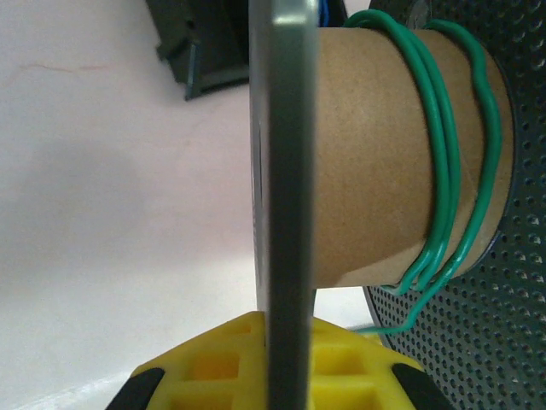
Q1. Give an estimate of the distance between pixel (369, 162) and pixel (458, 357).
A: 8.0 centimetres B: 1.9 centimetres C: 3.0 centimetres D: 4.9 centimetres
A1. A: 8.0 centimetres

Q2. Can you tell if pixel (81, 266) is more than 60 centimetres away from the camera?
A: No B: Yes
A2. A: No

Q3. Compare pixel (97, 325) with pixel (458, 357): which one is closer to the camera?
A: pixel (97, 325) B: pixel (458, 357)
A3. B: pixel (458, 357)

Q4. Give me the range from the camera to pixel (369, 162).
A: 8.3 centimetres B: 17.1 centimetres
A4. A: 8.3 centimetres

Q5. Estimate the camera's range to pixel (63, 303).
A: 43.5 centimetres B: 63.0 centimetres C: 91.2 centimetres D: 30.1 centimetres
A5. D: 30.1 centimetres

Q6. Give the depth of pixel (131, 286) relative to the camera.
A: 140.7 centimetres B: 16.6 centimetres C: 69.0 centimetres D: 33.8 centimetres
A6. D: 33.8 centimetres

